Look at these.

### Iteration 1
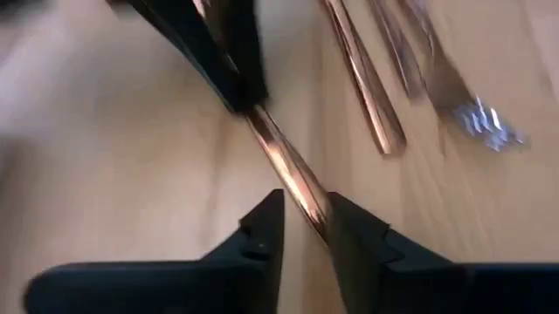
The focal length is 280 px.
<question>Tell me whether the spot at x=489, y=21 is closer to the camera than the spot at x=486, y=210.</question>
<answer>no</answer>
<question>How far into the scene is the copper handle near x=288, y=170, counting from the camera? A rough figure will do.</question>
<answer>approximately 14 cm</answer>
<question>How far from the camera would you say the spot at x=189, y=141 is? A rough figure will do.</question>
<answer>approximately 14 cm</answer>

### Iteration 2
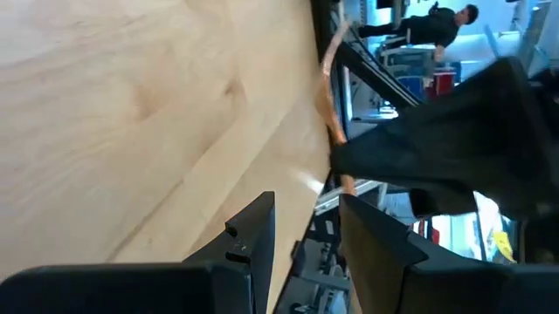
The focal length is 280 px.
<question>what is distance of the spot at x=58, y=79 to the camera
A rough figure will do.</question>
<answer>approximately 12 cm</answer>
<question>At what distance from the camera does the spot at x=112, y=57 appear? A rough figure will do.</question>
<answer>approximately 14 cm</answer>
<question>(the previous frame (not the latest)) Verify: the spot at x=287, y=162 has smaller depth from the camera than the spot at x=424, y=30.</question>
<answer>yes</answer>
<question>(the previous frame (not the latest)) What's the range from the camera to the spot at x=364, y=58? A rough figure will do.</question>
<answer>approximately 17 cm</answer>
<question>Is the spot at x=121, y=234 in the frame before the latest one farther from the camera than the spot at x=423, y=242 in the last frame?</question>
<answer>yes</answer>
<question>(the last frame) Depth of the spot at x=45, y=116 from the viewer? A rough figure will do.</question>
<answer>approximately 12 cm</answer>
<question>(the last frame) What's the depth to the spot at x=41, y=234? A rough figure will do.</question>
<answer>approximately 12 cm</answer>
